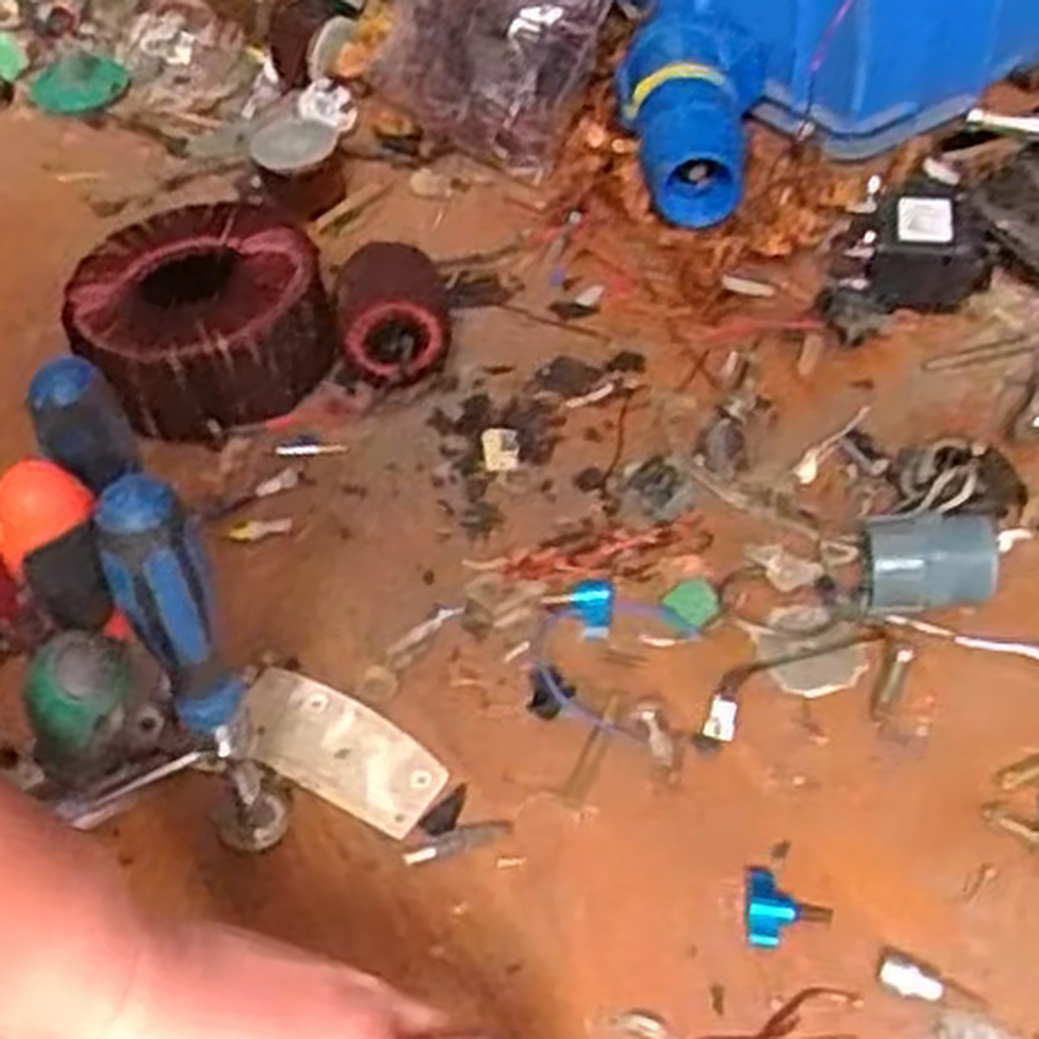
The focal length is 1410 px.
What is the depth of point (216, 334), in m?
0.72
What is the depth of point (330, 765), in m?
0.58
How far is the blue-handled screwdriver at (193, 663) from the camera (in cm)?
49.6
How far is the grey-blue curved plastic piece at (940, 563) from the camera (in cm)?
59.9
